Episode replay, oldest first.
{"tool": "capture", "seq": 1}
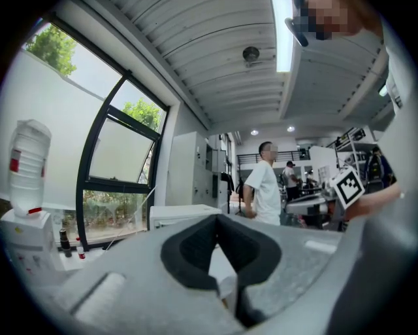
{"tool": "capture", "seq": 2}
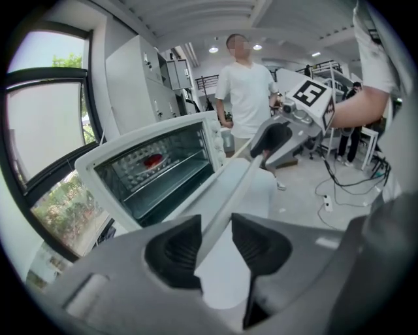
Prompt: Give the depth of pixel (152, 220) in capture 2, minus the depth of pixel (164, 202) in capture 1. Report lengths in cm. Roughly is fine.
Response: -94

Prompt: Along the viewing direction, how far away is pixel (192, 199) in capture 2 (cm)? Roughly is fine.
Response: 31

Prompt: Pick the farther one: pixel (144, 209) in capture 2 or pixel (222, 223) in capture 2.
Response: pixel (144, 209) in capture 2

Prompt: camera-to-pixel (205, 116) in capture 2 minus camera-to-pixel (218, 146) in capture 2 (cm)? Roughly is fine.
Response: -7

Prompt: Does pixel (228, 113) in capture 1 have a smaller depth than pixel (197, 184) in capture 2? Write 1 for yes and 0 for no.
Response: 0

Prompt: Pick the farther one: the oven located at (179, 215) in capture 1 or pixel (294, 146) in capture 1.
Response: pixel (294, 146) in capture 1

